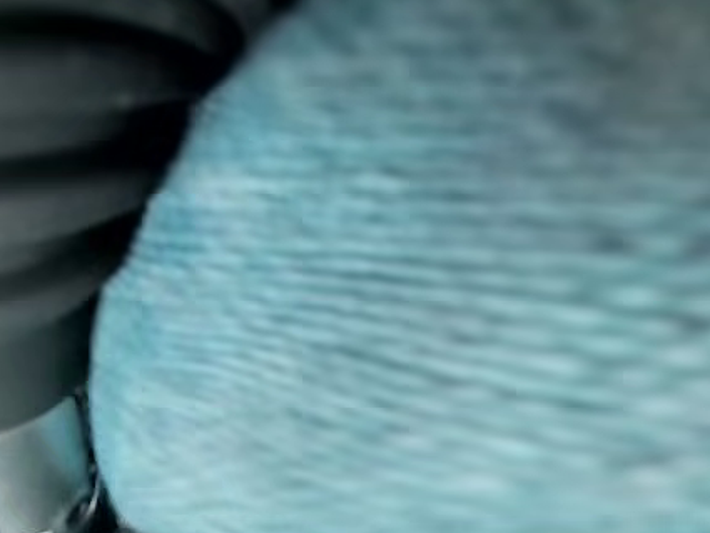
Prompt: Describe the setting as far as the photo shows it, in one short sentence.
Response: It is a blurry close-up that shows too little of the surroundings to tell where it was taken.

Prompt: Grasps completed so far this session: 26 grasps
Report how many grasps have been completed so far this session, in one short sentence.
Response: So far, 26 grasps have been completed this session.

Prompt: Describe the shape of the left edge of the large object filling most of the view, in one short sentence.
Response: Its left edge slants down from the top and curves round near the bottom.

Prompt: What's the depth to the spot located at (x=319, y=308)? In cm, please. Just the number.
Response: 7.0

Prompt: Tell me how far into the scene pixel (x=497, y=503) sits, measured from the camera. In cm, please. Just the number.
Response: 6.3

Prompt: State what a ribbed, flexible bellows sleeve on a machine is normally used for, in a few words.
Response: Protecting moving parts from dirt

